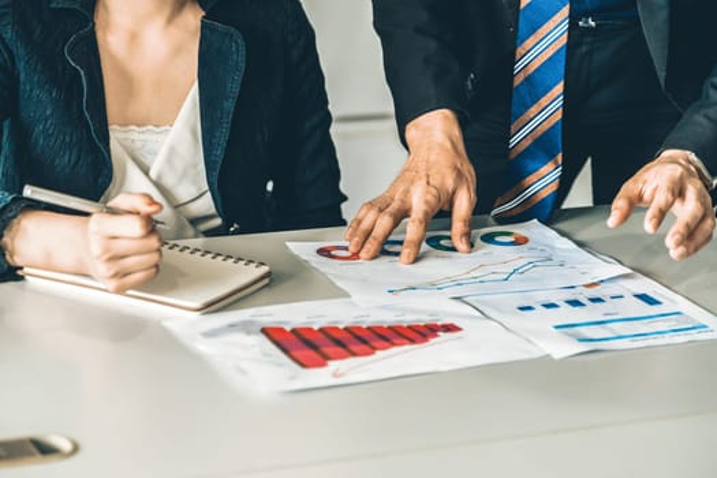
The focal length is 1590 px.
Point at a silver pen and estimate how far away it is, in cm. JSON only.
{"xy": [73, 202], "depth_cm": 126.9}
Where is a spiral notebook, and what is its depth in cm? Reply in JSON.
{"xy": [182, 280], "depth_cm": 132.3}
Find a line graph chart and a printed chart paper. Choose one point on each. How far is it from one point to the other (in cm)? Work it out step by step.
Line graph chart: pixel (463, 271), depth ≈ 139.9 cm
Printed chart paper: pixel (347, 343), depth ≈ 121.6 cm
Difference in the image plane ≈ 11.3 cm
Depth difference = 139.9 − 121.6 = 18.3 cm
Total distance = √(difference in the image plane² + depth difference²) = √(11.3² + 18.3²) = 21.5 cm
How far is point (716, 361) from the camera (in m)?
1.222
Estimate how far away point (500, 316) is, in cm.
129.0
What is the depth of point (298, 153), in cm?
172.4
